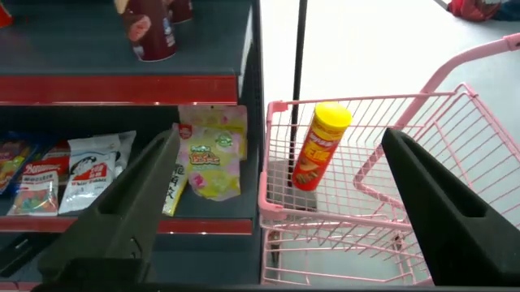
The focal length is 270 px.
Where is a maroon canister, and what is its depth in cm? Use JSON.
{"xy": [150, 32], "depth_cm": 35.7}
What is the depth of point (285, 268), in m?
1.028
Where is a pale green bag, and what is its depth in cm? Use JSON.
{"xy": [213, 154], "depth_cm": 62.0}
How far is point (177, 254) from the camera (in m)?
0.996
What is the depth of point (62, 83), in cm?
37.7
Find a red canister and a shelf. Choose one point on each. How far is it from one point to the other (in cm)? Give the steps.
Red canister: at (319, 150), depth ≈ 51.1 cm
Shelf: at (122, 88), depth ≈ 37.5 cm
Gap in the image plane ≈ 32.2 cm
Depth gap = 51.1 − 37.5 = 13.6 cm
Total distance = √(gap in the image plane² + depth gap²) = √(32.2² + 13.6²) = 35.0 cm
